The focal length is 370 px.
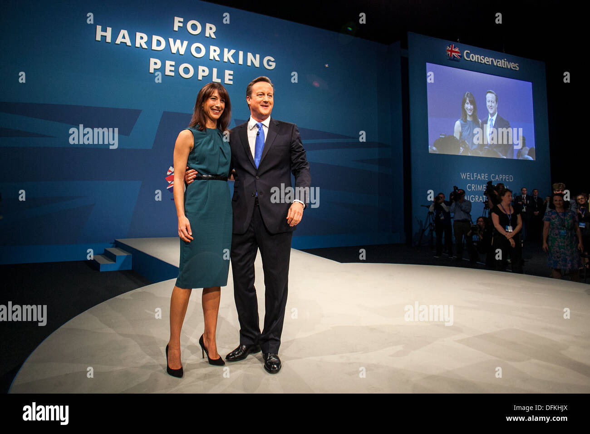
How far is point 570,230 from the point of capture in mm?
4184

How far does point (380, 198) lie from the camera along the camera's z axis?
8211 millimetres

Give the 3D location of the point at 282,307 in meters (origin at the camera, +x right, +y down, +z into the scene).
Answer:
(-0.06, 0.41, 1.66)

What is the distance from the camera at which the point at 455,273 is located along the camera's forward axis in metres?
3.64

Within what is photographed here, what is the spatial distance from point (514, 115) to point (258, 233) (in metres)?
10.3

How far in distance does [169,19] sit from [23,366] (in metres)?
6.24

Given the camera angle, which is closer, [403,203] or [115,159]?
[115,159]

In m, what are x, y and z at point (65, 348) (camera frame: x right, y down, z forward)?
(-1.09, 0.62, 1.76)

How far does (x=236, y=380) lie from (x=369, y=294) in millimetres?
1548

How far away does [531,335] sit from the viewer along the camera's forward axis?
1920 mm

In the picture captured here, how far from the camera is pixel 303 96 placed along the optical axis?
7.42 m

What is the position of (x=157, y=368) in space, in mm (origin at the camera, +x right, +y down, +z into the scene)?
(-567, 627, 1536)

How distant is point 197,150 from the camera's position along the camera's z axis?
1570 millimetres

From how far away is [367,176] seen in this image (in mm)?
8039

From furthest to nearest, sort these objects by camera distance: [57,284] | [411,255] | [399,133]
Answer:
[399,133] → [411,255] → [57,284]

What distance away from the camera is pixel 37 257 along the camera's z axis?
5.44 m

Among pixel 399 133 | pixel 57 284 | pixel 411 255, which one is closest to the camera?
pixel 57 284

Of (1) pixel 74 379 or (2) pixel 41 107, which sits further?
(2) pixel 41 107

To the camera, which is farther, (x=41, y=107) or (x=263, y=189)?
(x=41, y=107)

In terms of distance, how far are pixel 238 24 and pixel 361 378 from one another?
694 cm

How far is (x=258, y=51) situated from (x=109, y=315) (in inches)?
238

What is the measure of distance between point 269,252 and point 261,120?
61cm

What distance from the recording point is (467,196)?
8.93m
